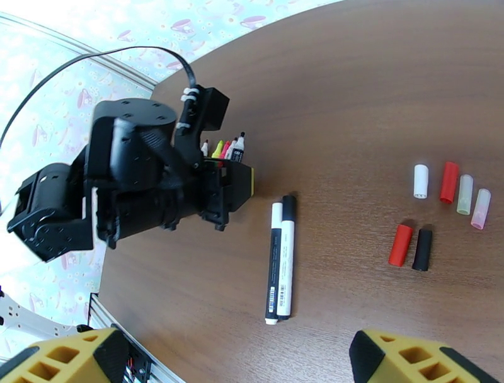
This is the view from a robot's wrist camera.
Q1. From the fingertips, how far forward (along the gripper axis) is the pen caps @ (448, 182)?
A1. 13 centimeters

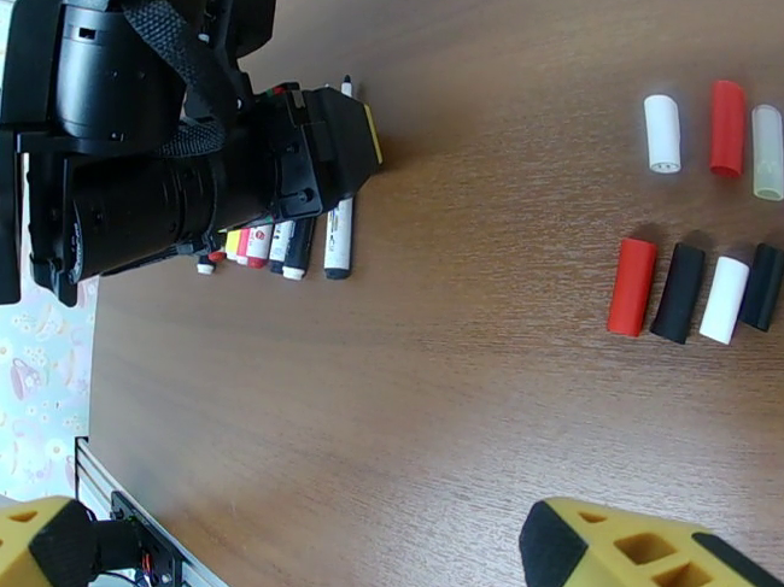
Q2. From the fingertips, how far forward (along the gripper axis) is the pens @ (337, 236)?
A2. 23 centimeters

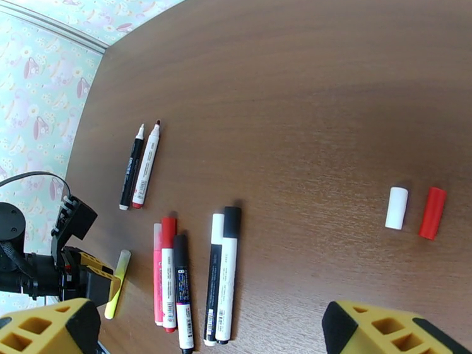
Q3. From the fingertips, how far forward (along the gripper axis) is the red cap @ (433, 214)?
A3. 6 centimeters

